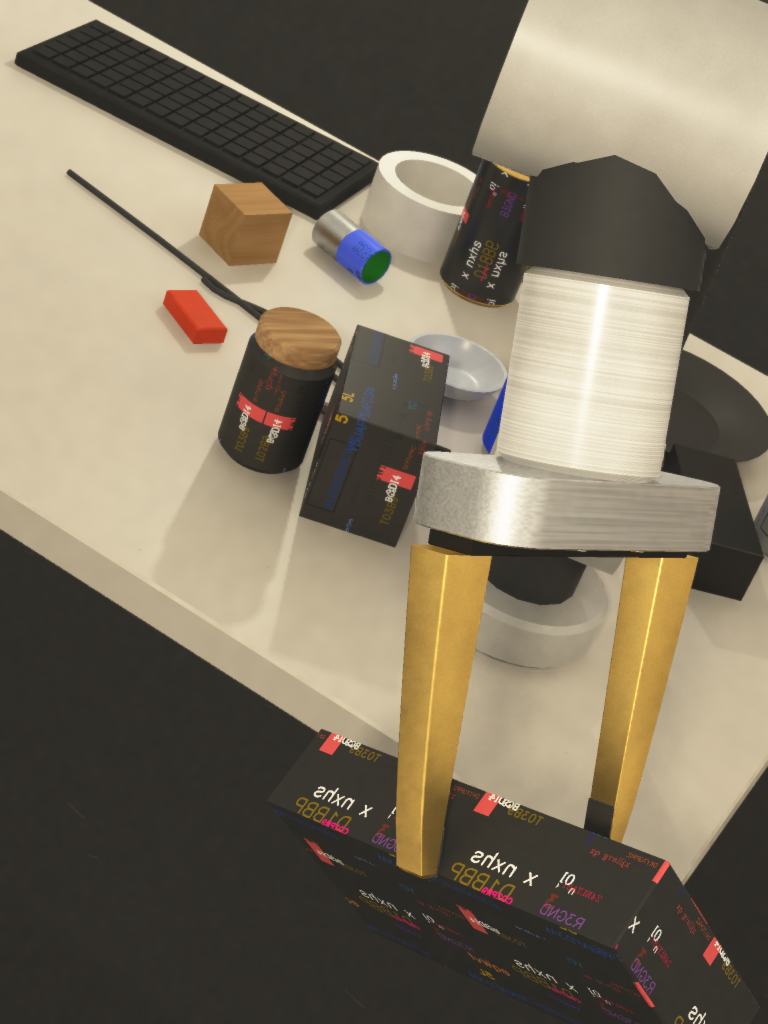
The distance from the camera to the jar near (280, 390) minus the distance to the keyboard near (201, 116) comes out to -0.43 metres.
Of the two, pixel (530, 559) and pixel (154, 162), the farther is pixel (154, 162).
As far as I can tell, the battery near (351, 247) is 1.70 metres from the camera.
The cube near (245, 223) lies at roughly 1.64 metres from the camera.
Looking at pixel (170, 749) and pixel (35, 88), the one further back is pixel (170, 749).
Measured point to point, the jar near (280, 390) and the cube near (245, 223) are 0.29 metres apart.
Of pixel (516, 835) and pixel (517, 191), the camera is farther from pixel (517, 191).
